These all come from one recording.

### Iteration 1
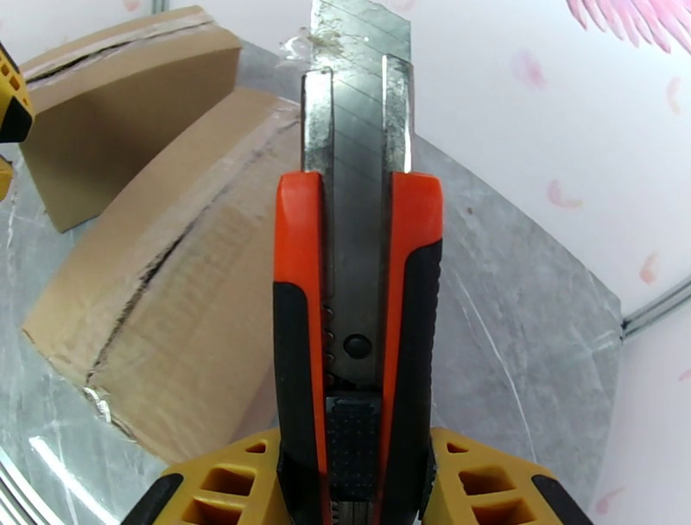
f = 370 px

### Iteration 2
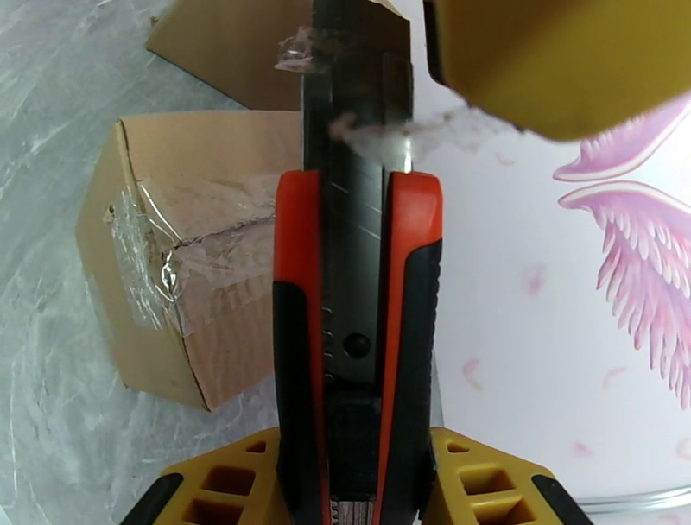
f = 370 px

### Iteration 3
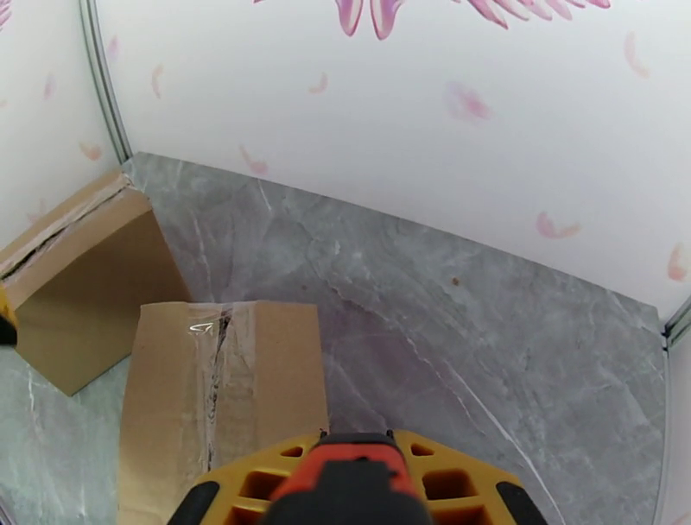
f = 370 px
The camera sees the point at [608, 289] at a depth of 46.0 cm.
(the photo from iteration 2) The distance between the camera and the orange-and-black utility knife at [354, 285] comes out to 6.2 cm.
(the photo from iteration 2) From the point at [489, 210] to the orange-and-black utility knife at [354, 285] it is 56.2 cm.
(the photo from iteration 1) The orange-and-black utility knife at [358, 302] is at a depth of 6.7 cm.
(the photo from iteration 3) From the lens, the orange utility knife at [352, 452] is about 7.5 cm away.
